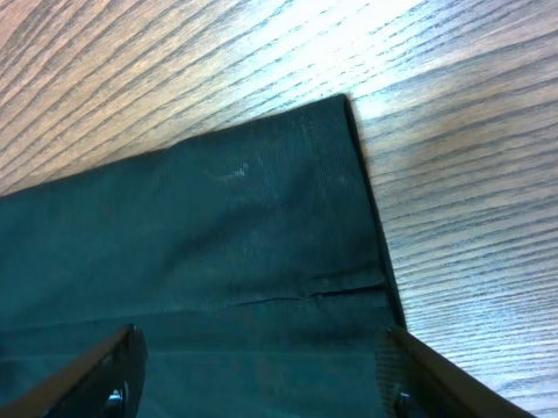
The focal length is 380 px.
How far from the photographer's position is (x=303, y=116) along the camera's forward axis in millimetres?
181

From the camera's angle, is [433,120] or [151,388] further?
[151,388]

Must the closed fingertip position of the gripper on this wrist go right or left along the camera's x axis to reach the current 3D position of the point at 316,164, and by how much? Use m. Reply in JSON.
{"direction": "right", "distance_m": 0.023}

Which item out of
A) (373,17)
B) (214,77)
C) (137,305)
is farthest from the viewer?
(137,305)

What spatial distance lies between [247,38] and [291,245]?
0.107m

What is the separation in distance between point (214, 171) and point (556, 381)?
202 mm

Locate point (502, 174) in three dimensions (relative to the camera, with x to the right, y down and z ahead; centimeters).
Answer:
(9.7, -1.5, 16.8)

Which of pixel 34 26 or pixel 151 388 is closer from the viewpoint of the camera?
pixel 34 26

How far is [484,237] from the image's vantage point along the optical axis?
0.179 metres

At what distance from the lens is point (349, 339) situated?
8.44 inches

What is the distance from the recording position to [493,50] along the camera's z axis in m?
0.154

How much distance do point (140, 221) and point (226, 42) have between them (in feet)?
0.386

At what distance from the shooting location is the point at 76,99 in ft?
0.706

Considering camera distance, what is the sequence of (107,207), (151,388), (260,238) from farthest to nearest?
(151,388)
(107,207)
(260,238)

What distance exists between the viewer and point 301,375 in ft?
0.761

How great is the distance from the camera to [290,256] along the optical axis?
208 millimetres

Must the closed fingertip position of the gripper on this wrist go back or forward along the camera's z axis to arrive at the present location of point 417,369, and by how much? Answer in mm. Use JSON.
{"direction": "back", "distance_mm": 22}

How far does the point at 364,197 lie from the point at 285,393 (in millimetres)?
140

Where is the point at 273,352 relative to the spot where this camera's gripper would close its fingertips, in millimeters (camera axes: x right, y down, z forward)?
(2, 54, 138)

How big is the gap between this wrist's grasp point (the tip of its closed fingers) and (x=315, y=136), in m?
0.114

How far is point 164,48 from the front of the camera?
0.625 ft

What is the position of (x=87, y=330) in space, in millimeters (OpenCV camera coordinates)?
(-146, 93, 279)

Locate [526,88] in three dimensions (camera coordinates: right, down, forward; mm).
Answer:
(99, -48, 155)

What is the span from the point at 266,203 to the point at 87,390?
145mm

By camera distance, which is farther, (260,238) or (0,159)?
(0,159)

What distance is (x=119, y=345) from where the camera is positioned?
0.256 feet

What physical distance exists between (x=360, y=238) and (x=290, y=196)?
42mm
